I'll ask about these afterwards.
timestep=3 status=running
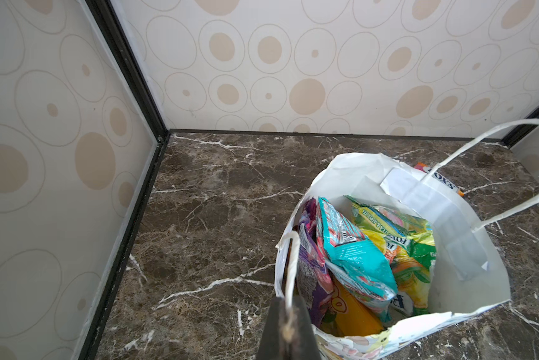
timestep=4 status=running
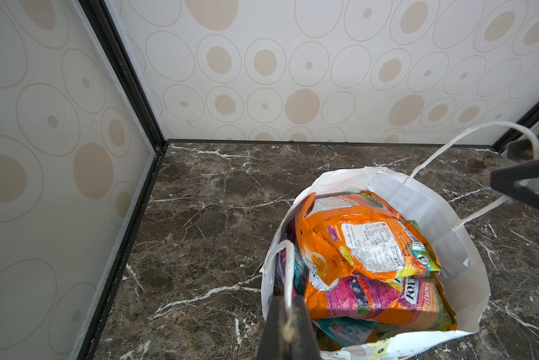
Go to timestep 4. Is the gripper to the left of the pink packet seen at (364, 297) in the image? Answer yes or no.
yes
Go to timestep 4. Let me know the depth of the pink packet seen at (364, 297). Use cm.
20.2
